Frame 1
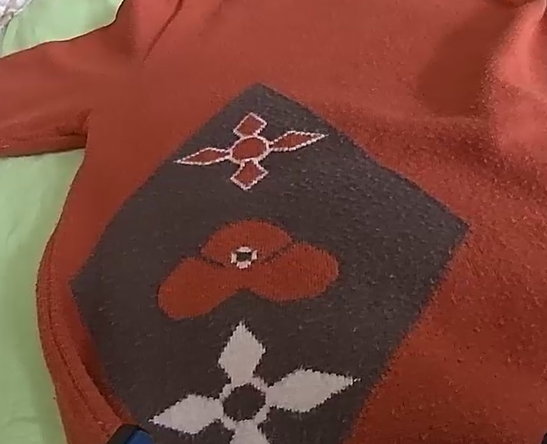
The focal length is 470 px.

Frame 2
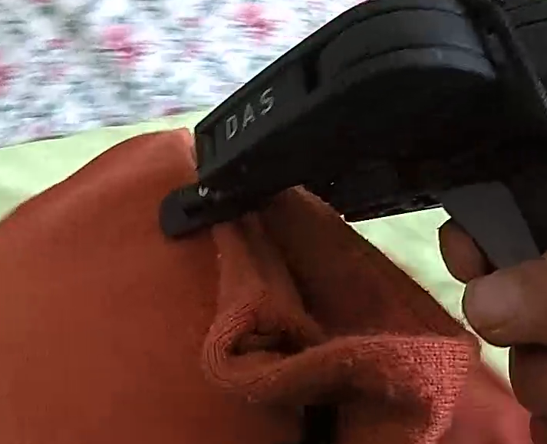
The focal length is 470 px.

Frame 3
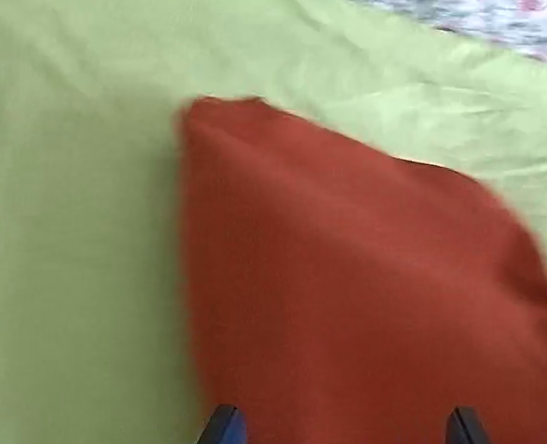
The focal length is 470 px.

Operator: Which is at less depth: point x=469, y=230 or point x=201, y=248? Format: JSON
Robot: {"estimate": "point x=201, y=248"}
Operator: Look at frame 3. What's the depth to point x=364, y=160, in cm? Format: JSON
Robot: {"estimate_cm": 32}
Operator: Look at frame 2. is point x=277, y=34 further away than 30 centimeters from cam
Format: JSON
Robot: {"estimate": true}
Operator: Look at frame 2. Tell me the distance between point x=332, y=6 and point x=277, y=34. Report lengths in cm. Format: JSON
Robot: {"estimate_cm": 8}
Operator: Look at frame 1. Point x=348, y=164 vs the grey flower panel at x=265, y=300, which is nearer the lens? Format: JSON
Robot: {"estimate": "grey flower panel at x=265, y=300"}
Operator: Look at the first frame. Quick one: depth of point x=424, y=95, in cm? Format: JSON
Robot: {"estimate_cm": 25}
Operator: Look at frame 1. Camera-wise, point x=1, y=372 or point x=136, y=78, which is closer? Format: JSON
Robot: {"estimate": "point x=1, y=372"}
